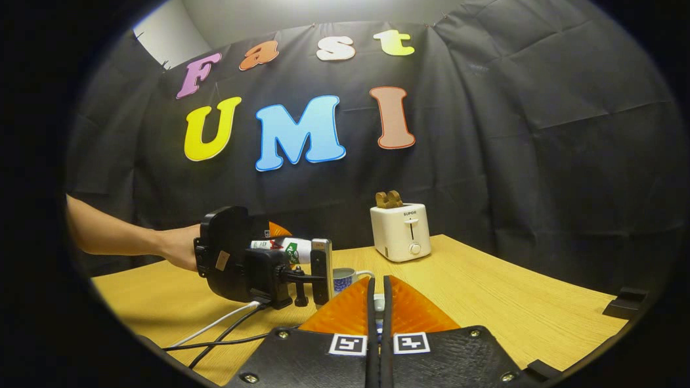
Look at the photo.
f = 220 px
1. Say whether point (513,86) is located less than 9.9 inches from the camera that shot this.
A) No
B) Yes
A)
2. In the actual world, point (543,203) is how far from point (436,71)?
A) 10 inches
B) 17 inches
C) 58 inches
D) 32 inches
D)
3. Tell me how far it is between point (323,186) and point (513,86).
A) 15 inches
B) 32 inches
B)
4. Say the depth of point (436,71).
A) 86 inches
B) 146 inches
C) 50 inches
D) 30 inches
D)
